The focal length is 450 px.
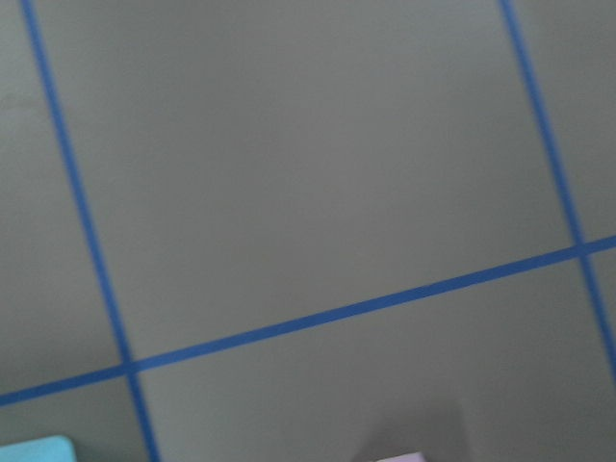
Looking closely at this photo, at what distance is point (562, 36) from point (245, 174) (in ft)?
0.977

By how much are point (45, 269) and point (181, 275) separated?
0.391 feet

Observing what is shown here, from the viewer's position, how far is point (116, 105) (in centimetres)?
38.8

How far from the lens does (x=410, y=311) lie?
0.382m

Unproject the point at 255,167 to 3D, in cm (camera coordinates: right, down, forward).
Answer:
(-4.5, -5.6, 38.5)

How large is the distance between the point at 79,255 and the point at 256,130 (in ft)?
0.618

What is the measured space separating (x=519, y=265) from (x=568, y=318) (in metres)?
0.061

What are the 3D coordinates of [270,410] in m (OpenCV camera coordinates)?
(-0.032, 0.152, 0.383)

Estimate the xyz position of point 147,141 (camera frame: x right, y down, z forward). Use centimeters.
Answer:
(-13.9, -8.0, 38.7)

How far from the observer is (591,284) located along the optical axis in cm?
38.0

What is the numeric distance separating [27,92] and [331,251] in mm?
300

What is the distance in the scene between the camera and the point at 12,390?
0.388 metres

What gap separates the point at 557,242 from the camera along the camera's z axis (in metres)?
0.381

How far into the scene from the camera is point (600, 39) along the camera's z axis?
0.382 meters

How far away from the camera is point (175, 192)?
0.387m

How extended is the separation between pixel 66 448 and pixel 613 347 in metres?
0.475

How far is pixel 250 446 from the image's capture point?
38.3 cm

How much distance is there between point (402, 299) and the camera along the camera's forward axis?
38.2 centimetres
